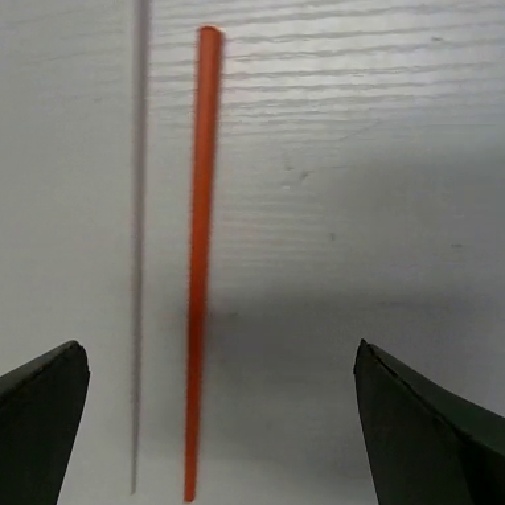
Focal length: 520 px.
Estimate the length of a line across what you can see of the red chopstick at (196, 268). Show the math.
Real span ≈ 18.7 cm
Edges: (183, 495), (211, 26)
Span in the image = √((211 − 183)² + (495 − 26)²) = 470 px
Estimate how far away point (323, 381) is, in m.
0.198
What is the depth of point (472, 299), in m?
0.176
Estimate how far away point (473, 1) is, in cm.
15.0
